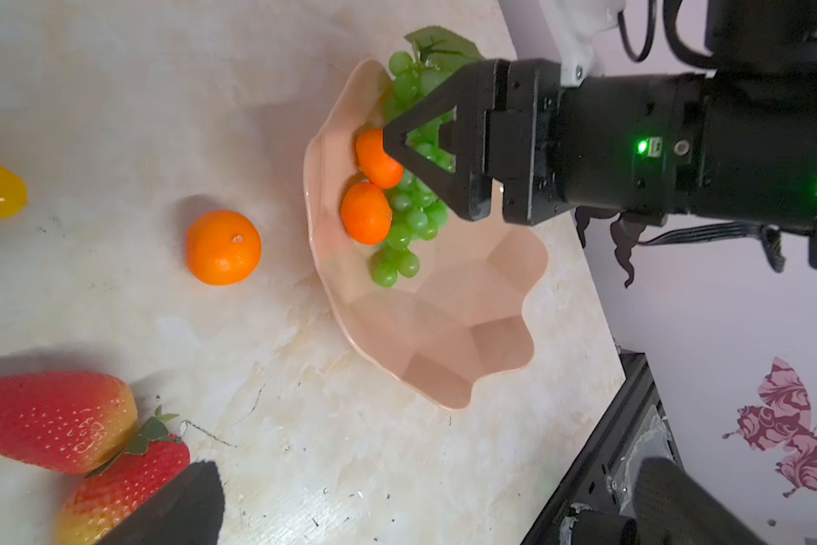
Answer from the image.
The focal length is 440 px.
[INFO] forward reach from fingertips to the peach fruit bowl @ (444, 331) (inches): 9.2
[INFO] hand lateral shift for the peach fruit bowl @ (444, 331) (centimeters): 1.9 to the right
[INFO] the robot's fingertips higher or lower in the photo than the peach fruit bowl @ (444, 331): lower
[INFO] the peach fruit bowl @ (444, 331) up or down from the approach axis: down
